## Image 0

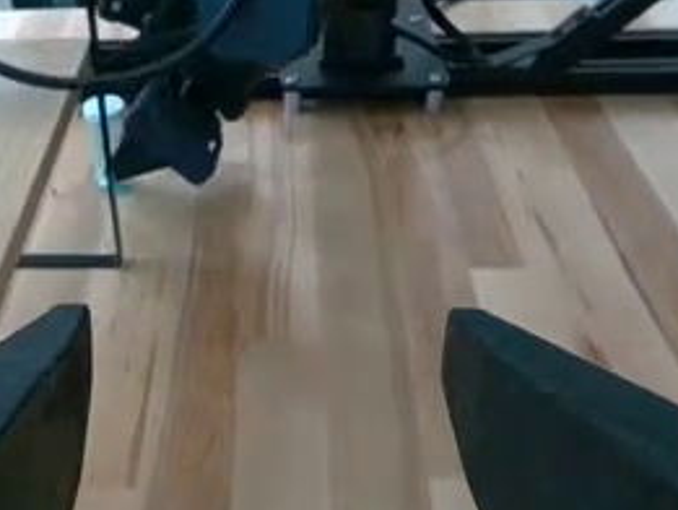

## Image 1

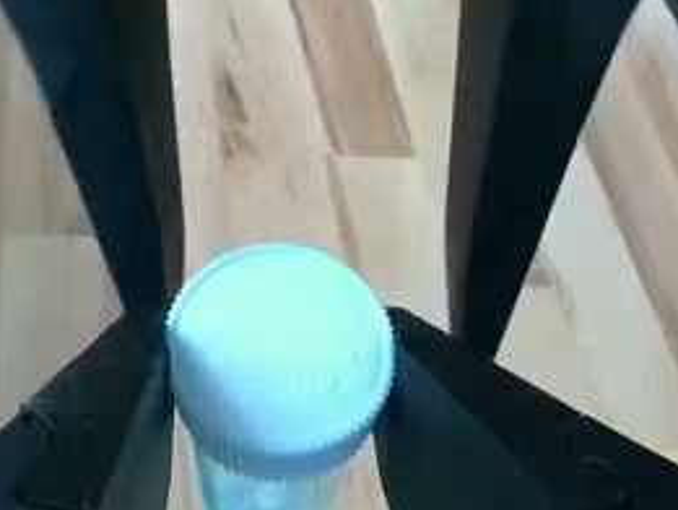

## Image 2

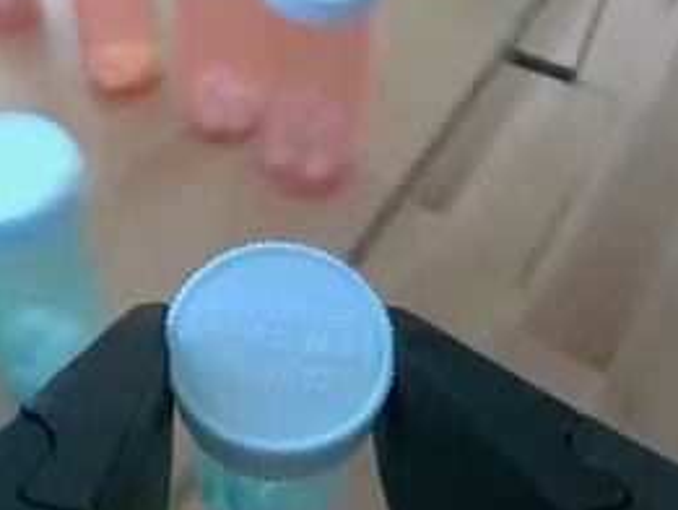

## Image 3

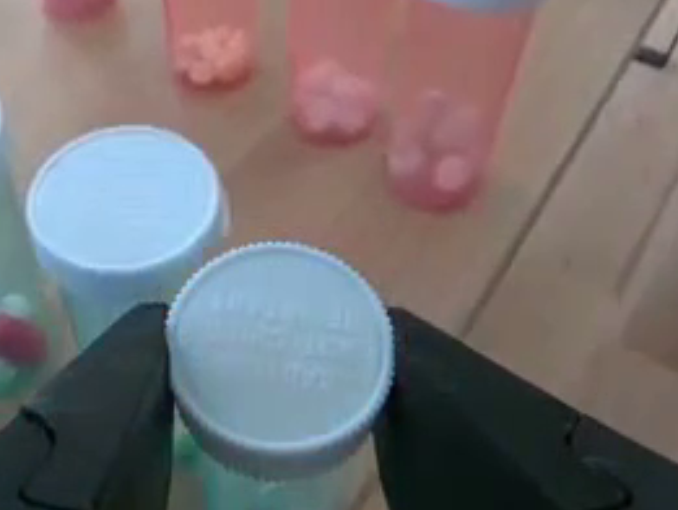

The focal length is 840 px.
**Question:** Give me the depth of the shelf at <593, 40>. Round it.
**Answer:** 0.23 m

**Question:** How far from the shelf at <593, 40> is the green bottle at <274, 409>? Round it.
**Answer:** 0.17 m

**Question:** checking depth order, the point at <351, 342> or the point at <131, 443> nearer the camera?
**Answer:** the point at <131, 443>

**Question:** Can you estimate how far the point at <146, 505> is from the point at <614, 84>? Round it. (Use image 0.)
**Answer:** 0.48 m

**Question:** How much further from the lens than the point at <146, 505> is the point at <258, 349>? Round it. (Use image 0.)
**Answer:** 0.08 m

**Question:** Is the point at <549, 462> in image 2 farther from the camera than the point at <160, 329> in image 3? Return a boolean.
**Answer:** false

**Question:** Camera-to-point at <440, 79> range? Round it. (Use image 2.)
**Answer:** 0.25 m

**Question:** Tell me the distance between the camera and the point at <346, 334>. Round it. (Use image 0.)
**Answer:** 0.46 m

